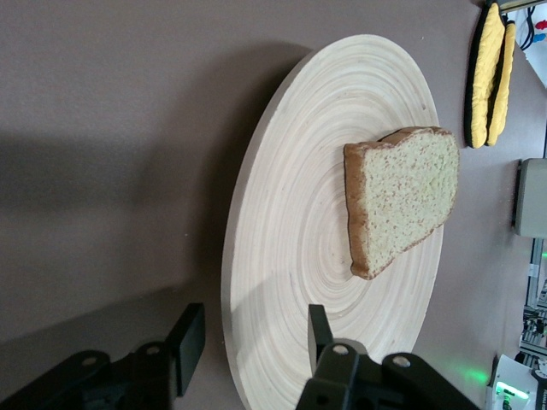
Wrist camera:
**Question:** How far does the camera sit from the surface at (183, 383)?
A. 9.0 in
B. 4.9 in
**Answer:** B

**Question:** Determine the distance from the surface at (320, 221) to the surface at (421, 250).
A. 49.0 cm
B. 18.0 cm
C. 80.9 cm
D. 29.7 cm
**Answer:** B

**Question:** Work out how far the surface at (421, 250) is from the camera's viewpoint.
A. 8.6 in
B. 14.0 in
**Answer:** B

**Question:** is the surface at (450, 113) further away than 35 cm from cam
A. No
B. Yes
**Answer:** B

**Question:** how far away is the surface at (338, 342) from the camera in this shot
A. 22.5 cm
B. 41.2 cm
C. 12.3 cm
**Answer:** C

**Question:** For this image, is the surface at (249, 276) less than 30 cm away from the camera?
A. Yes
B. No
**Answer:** A

